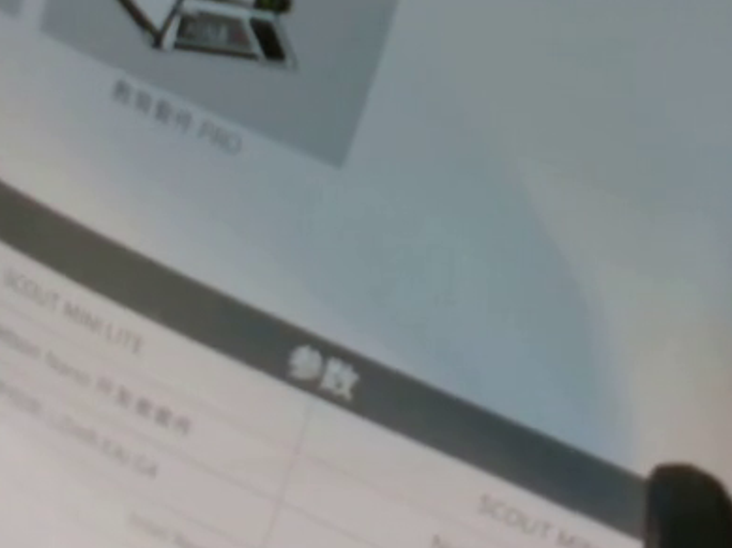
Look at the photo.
Input: In this picture, how far from the camera is the spot at x=370, y=89? No need to be exact.
Output: about 14 cm
Input: In this picture, how far from the camera is the spot at x=669, y=494? No need to be exact.
Output: about 11 cm
Input: In this picture, how far from the camera is the spot at x=496, y=417? No need to be exact.
Output: about 14 cm
Input: In this picture, how far from the camera is the spot at x=289, y=453? No need to be exact.
Output: about 15 cm
Input: In this picture, how far from the camera is the spot at x=597, y=280? No need to be exact.
Output: about 14 cm
